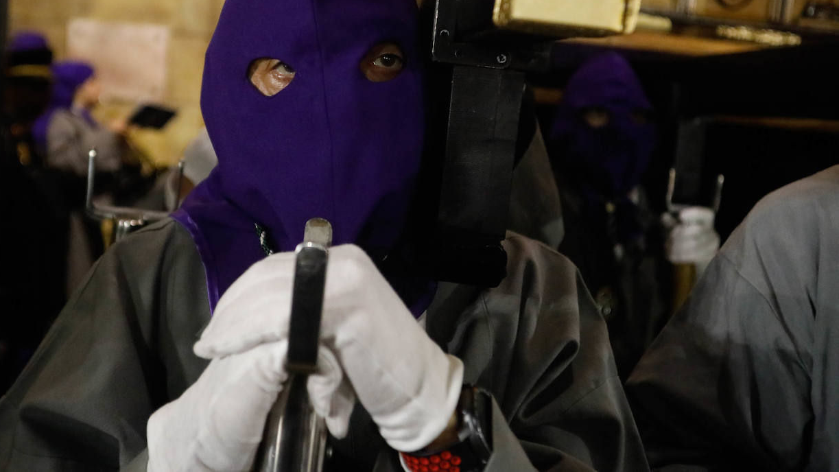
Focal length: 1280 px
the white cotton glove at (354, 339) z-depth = 1.01 m.
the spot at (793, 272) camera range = 1.30 m.
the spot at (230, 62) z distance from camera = 1.19 m.
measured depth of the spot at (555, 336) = 1.21 m.
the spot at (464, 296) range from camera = 1.25 m.
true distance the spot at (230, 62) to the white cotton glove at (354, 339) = 0.32 m.
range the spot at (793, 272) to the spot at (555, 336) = 0.27 m.
